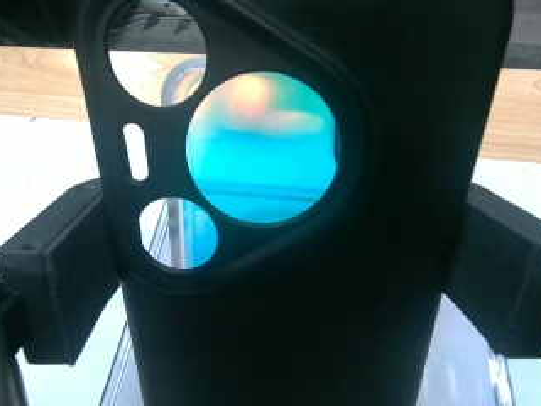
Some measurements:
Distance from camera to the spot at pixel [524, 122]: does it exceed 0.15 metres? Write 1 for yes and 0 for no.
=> 1
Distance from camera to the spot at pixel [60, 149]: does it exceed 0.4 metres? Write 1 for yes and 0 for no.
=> 0
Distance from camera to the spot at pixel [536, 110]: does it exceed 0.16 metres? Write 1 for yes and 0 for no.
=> 1
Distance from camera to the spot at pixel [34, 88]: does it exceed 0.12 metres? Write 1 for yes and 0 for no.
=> 1
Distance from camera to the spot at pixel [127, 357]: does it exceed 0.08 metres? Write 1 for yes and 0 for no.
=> 1
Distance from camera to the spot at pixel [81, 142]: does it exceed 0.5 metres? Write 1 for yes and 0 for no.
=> 0
